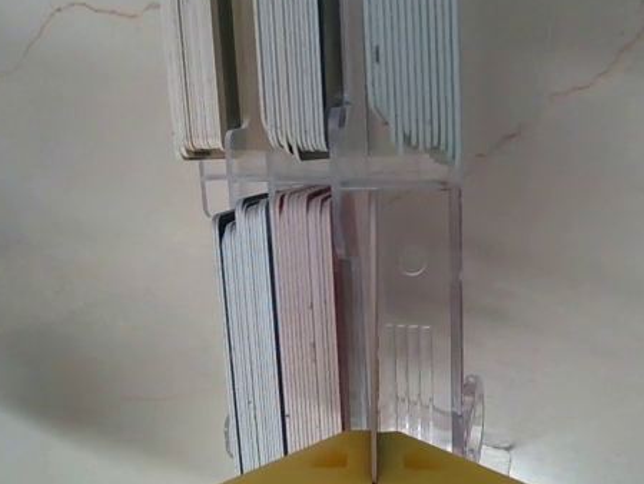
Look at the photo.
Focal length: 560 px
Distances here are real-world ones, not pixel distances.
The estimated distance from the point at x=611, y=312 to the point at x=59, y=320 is 0.235 metres.
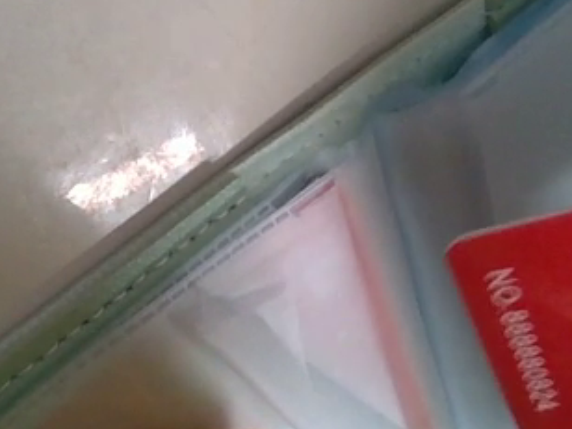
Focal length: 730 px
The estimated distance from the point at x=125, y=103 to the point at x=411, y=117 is 0.041 metres.
